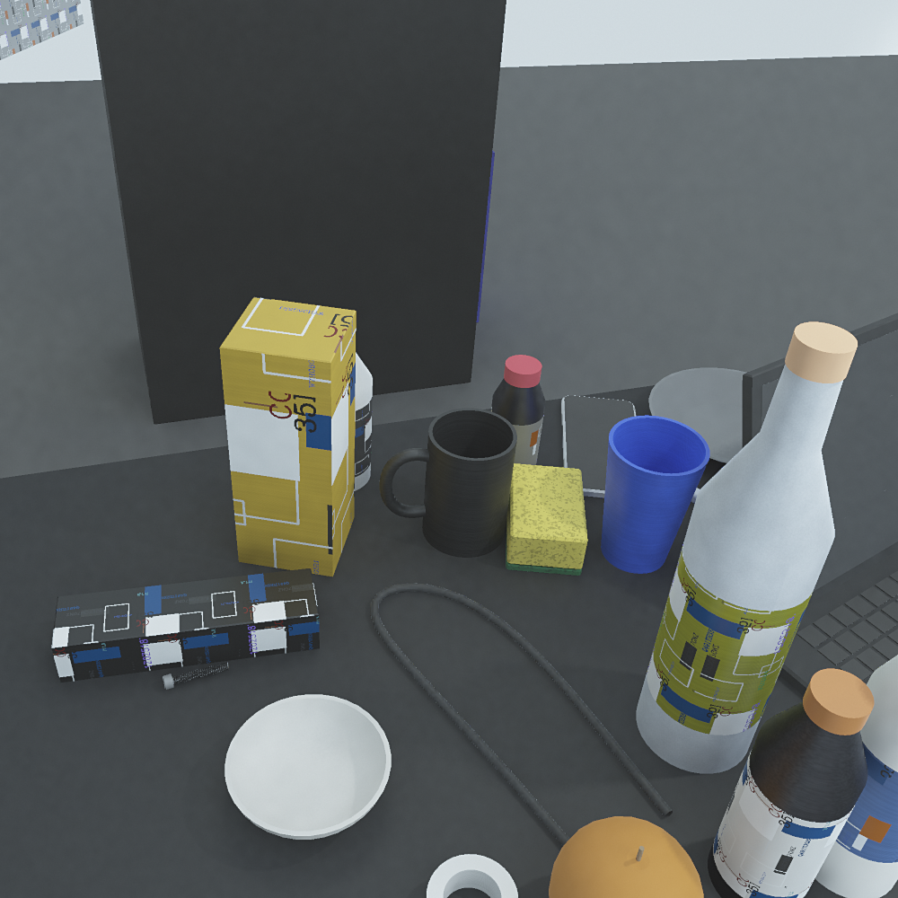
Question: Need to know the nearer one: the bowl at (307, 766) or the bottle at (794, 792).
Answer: bottle

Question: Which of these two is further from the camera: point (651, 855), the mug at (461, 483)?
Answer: mug at (461, 483)

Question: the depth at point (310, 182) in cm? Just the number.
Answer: 219.0

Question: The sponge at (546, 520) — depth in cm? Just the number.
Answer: 75.4

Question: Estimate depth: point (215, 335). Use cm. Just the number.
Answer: 234.0

